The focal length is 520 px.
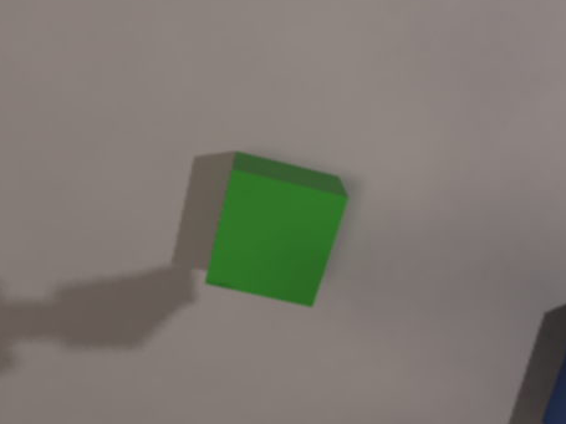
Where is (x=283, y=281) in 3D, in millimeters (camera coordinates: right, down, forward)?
(0, 27, 203)

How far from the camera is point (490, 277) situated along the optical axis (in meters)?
0.24

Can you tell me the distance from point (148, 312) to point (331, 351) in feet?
0.28

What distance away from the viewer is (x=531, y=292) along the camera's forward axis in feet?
0.79

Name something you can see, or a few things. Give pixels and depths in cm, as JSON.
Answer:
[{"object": "block", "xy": [275, 229], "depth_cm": 19.5}]

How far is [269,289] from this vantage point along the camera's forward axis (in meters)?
0.20

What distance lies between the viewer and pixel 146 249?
22.5 cm

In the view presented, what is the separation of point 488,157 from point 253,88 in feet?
0.33

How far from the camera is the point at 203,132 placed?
8.17 inches

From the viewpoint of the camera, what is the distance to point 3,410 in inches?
9.98

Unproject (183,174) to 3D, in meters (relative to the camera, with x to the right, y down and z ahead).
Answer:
(-0.041, -0.015, 0.214)

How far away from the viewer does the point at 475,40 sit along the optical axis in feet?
0.65

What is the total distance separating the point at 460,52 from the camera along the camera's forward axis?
0.20m

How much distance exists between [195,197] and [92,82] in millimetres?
60
